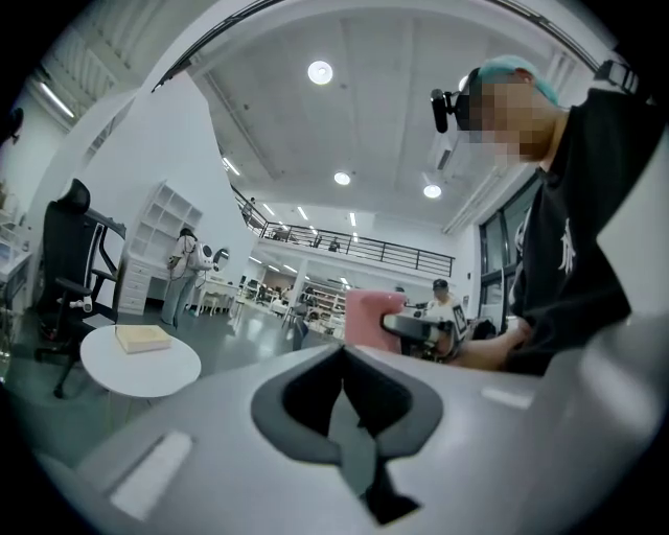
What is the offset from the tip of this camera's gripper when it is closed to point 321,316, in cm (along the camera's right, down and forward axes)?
(-61.0, 168.7, 524.3)

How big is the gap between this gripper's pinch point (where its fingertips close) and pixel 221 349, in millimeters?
2697

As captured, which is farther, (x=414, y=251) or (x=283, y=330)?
(x=414, y=251)

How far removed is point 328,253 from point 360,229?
76.32 inches

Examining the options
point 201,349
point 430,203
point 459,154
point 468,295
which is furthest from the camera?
point 430,203

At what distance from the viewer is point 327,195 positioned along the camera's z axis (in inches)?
233.75

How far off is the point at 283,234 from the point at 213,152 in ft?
13.14

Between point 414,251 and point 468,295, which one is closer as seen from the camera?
point 468,295

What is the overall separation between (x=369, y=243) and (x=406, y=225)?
165.3cm

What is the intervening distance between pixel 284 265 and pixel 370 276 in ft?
11.49

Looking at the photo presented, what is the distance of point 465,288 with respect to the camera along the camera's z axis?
398.8cm

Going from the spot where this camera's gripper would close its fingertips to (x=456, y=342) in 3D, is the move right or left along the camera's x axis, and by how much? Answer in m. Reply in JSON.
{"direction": "right", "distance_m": 0.179}

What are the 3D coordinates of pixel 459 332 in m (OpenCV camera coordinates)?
(0.199, 0.110, 0.213)

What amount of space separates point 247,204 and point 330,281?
4475 millimetres

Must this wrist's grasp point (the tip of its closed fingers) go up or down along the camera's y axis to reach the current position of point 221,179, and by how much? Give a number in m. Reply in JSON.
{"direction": "up", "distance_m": 1.954}

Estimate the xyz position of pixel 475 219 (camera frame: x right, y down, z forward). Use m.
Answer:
(4.409, -1.503, 4.083)

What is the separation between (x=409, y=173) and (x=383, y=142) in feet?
4.47

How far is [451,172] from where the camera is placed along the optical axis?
356.1 centimetres

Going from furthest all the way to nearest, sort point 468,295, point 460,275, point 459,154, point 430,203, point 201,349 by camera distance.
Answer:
point 430,203
point 460,275
point 468,295
point 459,154
point 201,349

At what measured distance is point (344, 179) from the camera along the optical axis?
486.7 centimetres

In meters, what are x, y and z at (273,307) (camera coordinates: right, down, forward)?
(-2.425, 1.543, 5.528)

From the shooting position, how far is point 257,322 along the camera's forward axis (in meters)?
3.90

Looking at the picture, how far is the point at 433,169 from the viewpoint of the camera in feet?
13.69

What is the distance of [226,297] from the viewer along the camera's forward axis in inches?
132.18

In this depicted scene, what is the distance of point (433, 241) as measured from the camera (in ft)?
17.34

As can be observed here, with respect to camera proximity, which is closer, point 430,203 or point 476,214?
point 476,214

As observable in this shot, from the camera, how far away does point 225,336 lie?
2.27 meters
